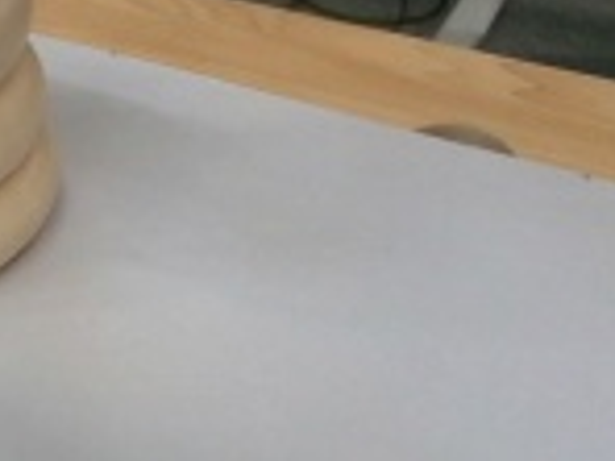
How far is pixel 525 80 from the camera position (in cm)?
42.4

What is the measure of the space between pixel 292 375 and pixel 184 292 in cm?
4.7

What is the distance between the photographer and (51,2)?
1.503 ft

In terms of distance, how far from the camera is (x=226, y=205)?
323mm

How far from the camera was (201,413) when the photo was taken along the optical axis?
0.26 metres

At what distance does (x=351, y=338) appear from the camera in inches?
11.08

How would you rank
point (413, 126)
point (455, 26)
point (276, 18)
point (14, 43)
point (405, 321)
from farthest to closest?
point (455, 26), point (276, 18), point (413, 126), point (405, 321), point (14, 43)

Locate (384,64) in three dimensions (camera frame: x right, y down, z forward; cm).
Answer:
(3.5, -7.8, 43.1)

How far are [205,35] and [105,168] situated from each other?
0.13 meters

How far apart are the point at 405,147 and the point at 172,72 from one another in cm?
10.6

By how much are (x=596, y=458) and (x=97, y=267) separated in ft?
0.52

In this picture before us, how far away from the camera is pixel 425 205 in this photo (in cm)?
32.7

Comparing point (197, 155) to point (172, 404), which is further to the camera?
point (197, 155)

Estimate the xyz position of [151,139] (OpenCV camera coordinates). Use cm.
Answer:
(-6.1, -3.6, 34.8)

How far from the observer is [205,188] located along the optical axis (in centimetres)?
32.8

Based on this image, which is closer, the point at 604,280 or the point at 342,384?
the point at 342,384

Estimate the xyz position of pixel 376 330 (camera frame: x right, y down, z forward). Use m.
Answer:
(0.020, 0.030, 0.285)

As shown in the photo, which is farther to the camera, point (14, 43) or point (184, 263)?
point (184, 263)

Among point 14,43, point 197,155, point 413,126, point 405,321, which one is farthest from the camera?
point 413,126

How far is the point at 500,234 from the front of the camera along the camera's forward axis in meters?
0.32

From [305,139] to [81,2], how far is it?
0.18 meters

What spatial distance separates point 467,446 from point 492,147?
0.16 meters

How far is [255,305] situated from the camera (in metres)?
0.29
